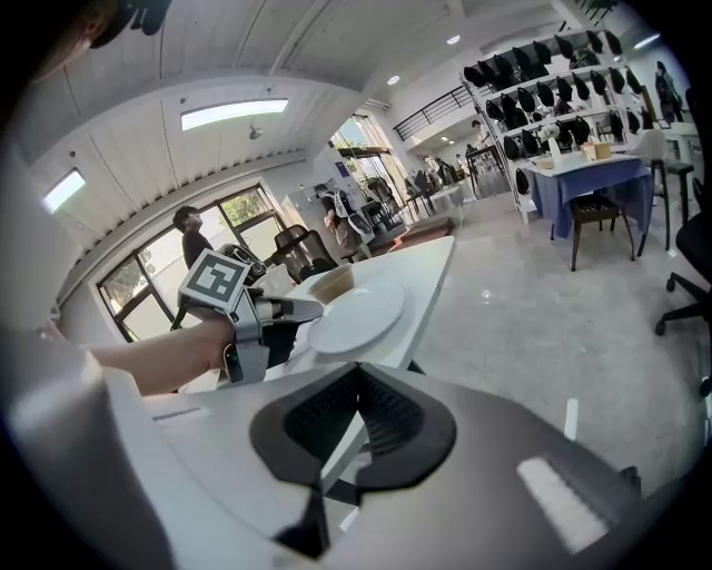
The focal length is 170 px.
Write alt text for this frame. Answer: Fisheye gripper view of a hand-worn gripper reaching over a white table with a round white plate, in a bright, open workspace.
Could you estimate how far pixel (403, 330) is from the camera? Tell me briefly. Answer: Around 18.1 centimeters.
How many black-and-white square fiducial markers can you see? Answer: There is one, mounted on the device at the person's wrist.
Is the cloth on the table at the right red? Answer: No, it's blue.
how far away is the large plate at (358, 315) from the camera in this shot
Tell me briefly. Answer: Roughly 24.9 centimeters from the viewpoint.
